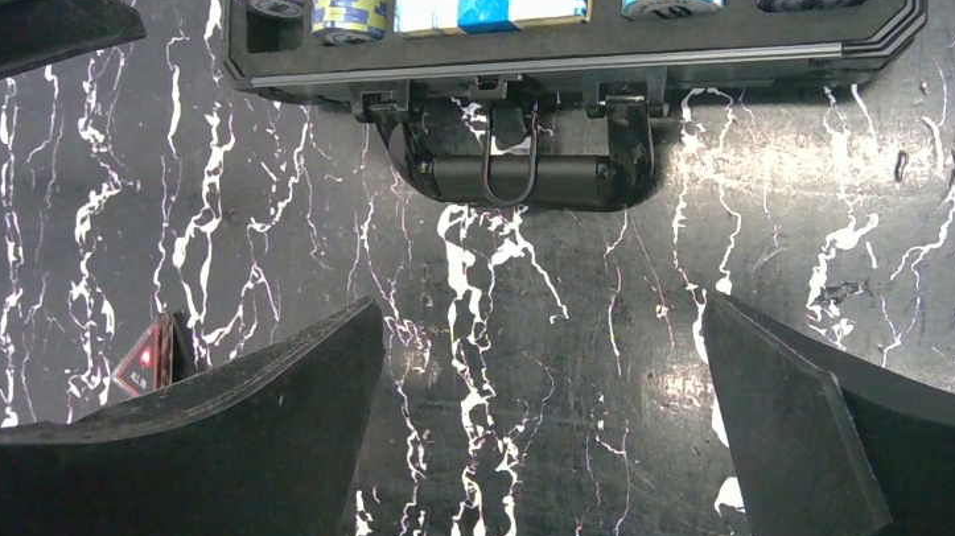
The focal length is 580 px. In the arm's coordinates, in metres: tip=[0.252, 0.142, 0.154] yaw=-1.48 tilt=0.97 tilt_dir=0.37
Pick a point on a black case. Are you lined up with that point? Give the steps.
Black case: pixel (614, 61)
Spot straight below the gripper: (653, 283)
Gap right in the picture ≈ -0.004 m
Gap up in the picture ≈ 0.093 m
Picture right, in the arm's axes = (cos(yaw), sin(yaw)) = (cos(-1.48), sin(-1.48)) = (0.091, -0.996)
Picture up, in the arm's axes = (-sin(yaw), cos(yaw)) = (0.996, 0.091)
Move = gap right × picture right + gap up × picture up = -0.004 × (0.091, -0.996) + 0.093 × (0.996, 0.091) = (0.092, 0.012) m
New position = tip + move = (0.252, 0.142) + (0.092, 0.012) = (0.344, 0.154) m
Length of the move = √(0.092² + 0.012²) = 0.093 m
Lined up (within 0.02 m)? 0.093 ≥ 0.02, so no
